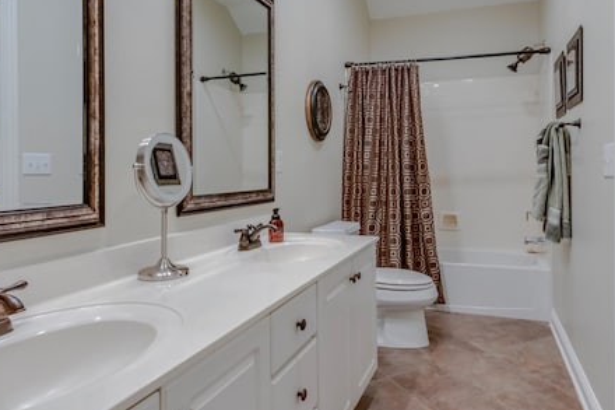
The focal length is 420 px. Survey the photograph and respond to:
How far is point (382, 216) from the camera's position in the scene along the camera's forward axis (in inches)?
122

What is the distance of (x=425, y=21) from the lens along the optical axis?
12.0ft

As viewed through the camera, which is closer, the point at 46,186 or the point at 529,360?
the point at 46,186

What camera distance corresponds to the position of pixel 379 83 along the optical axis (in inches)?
120

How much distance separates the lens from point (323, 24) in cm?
282

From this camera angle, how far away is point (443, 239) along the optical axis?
371cm

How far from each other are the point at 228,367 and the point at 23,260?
0.57m

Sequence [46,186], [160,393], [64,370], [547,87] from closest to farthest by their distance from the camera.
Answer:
[160,393] → [64,370] → [46,186] → [547,87]

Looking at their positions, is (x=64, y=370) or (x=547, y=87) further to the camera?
(x=547, y=87)

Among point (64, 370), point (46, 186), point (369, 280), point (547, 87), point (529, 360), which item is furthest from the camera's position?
point (547, 87)

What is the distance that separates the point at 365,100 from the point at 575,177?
152 cm

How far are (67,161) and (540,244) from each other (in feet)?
10.6

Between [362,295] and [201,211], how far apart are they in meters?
0.78

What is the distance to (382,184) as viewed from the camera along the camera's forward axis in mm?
3095

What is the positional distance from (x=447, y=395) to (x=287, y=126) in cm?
160

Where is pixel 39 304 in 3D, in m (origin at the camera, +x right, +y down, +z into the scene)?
(-0.63, 0.23, 1.08)

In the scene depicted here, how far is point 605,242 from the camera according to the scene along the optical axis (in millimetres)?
1559

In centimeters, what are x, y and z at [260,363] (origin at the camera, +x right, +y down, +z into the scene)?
(-11, 38, 107)

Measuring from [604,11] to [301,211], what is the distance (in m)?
1.77

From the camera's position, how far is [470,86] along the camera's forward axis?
353 centimetres

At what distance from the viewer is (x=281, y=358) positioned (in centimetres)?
117

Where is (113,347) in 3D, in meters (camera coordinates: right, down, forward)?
(-0.42, 0.31, 1.00)
